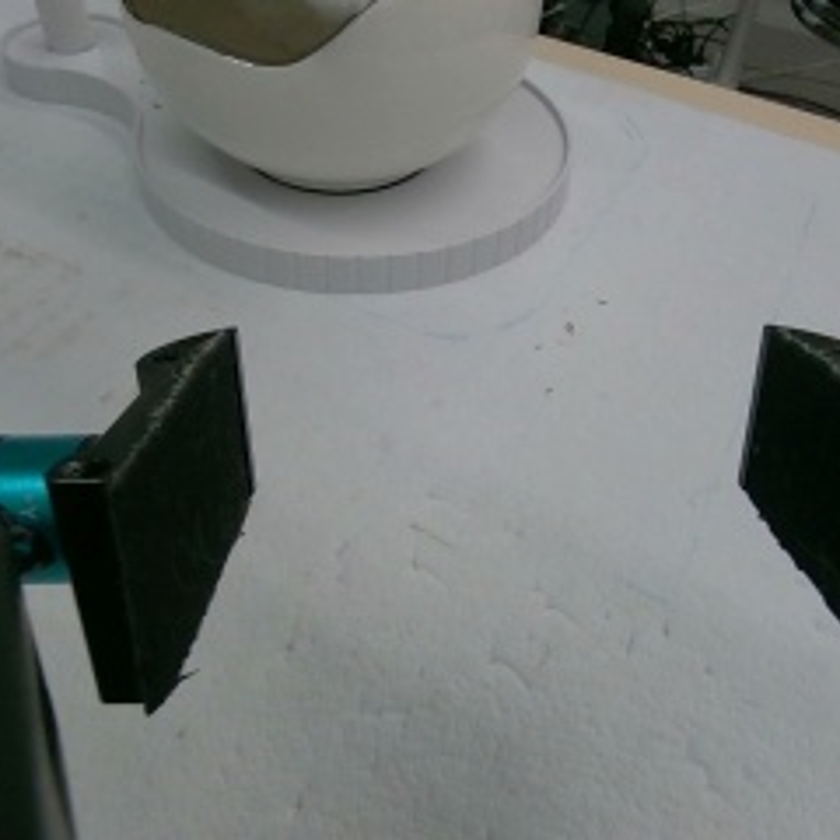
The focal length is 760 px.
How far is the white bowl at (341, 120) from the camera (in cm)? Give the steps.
Actual size ≈ 11.0 cm
Edge pixels: (166, 104), (512, 89)
Apparent size = sqrt((512 - 166)^2 + (104 - 89)^2) = 346 px
Distance = focal length * actual size / apparent size = 760 * 11.0 / 346 = 24.2 cm
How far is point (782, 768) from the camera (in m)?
0.16
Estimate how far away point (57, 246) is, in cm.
25.8
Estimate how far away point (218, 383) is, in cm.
10.1
